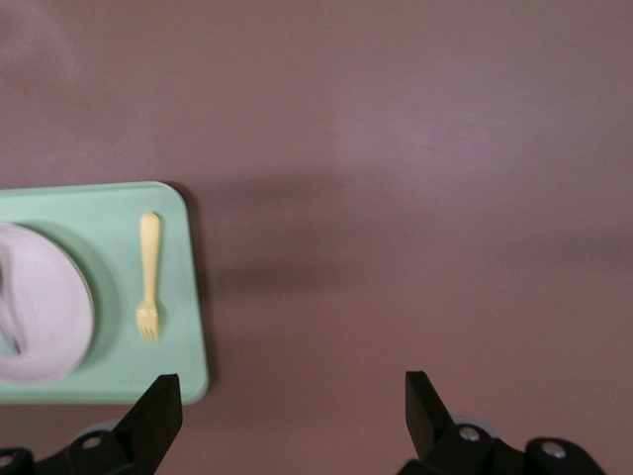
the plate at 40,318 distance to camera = 47.0cm.
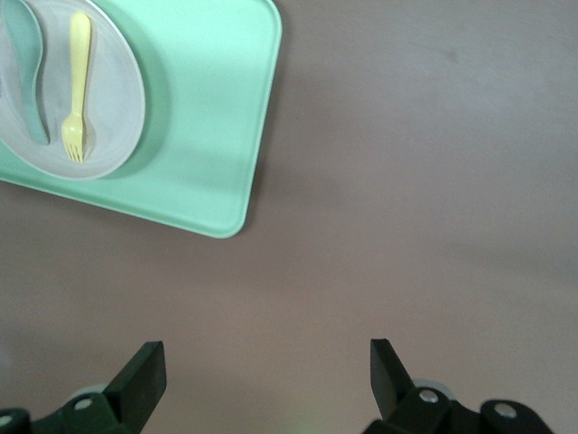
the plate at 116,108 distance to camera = 38.5cm.
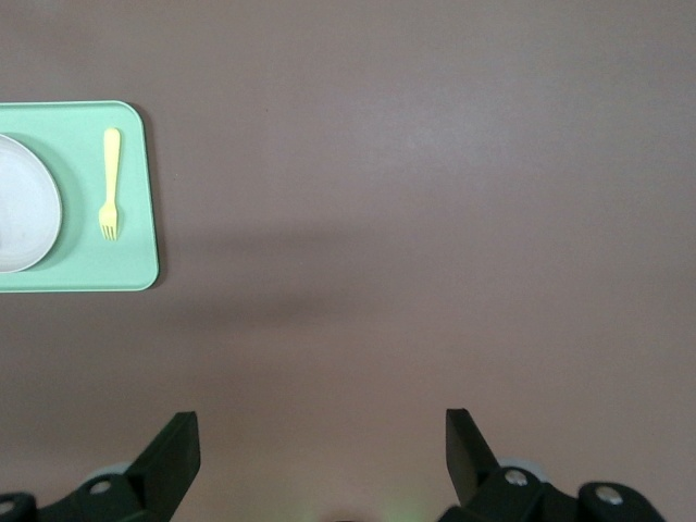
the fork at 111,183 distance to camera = 59.0cm.
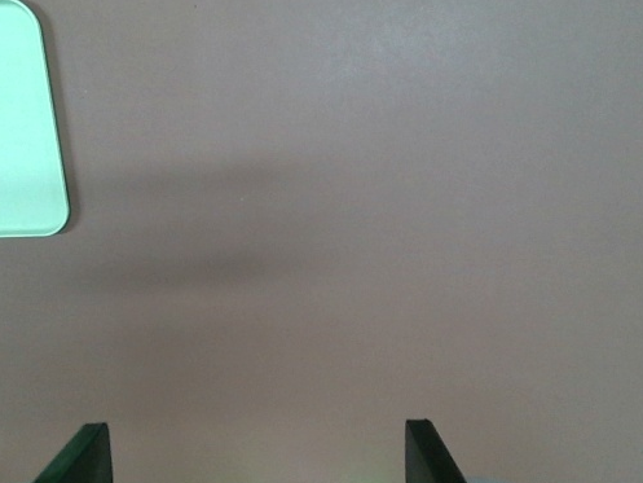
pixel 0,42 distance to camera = 53.2cm.
